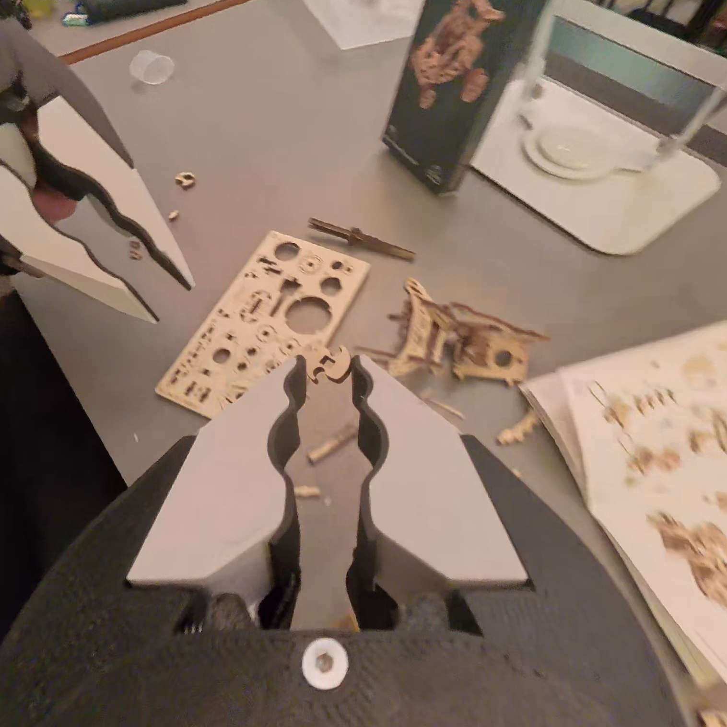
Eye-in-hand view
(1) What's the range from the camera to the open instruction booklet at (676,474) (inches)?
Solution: 9.7 in
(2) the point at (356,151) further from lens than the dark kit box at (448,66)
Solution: Yes
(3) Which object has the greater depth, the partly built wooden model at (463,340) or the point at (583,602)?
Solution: The partly built wooden model at (463,340)
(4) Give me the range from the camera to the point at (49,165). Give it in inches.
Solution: 7.3 in
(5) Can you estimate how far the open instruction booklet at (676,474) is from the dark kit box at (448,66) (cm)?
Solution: 32.6 cm
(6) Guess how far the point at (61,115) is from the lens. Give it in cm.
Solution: 18.5 cm
